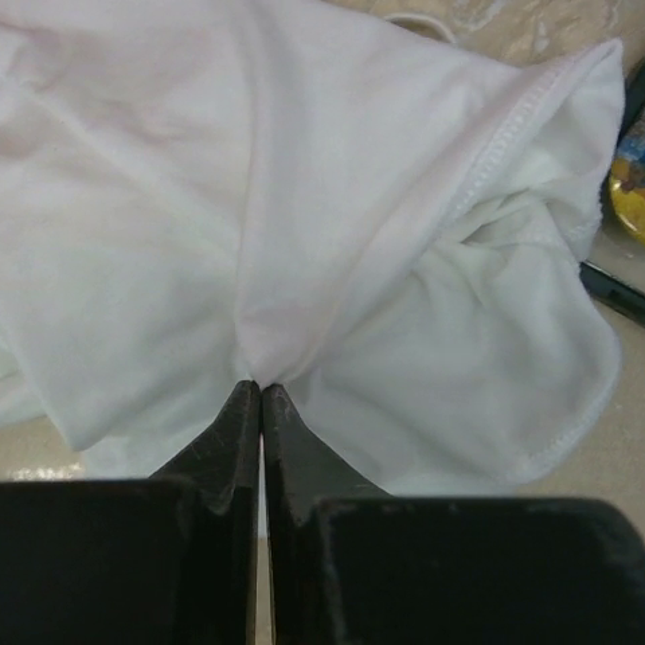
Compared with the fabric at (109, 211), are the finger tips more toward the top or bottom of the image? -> bottom
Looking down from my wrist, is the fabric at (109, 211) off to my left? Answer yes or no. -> yes
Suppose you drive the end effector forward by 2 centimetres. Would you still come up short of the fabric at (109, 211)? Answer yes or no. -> yes
